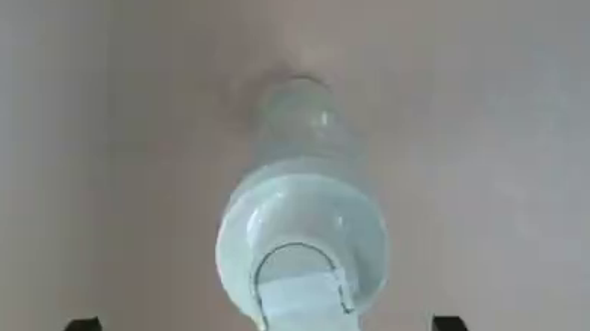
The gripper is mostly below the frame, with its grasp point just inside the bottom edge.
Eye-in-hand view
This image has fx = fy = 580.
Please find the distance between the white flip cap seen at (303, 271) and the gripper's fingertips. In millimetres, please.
around 19 mm
